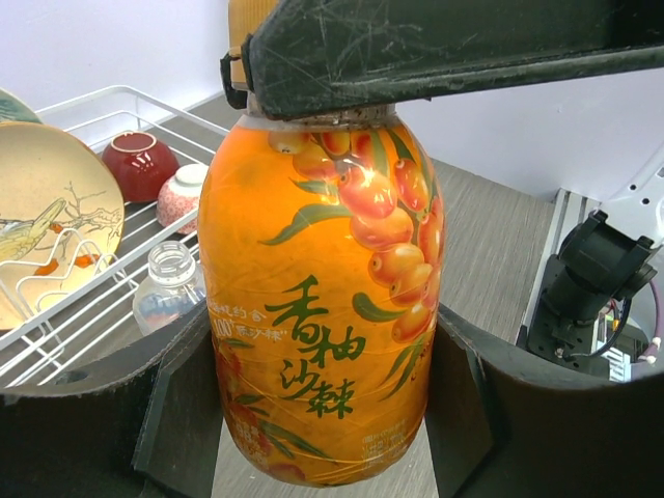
(1) Locate an orange bottle and estimate the distance from the camera (mm).
Solution: 323,312, 84 millimetres
(2) Using depth, how far is the surface at 334,410 from the surface at 123,272?
Solution: 460 millimetres
